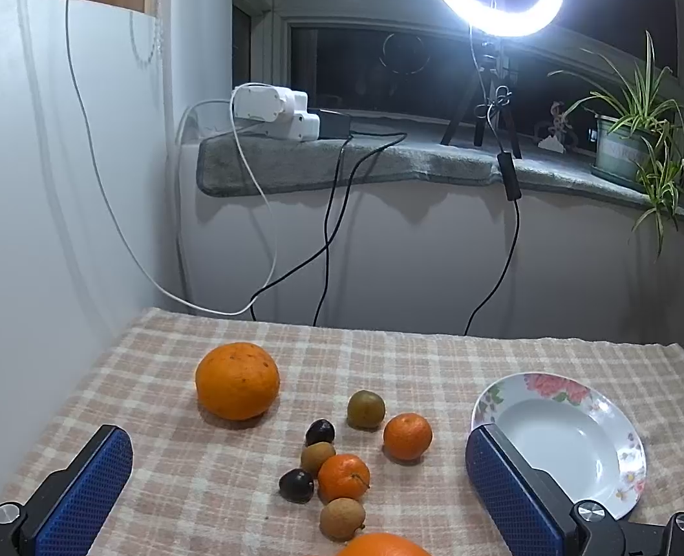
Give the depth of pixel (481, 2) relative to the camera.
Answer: 50.7 cm, roughly.
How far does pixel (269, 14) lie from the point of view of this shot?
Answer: 102.9 cm from the camera.
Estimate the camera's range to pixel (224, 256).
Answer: Depth: 60.6 cm.
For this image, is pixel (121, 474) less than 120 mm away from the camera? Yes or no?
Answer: yes
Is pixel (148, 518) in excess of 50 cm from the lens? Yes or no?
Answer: no
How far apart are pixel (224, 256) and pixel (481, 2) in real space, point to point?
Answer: It's about 60.0 cm.
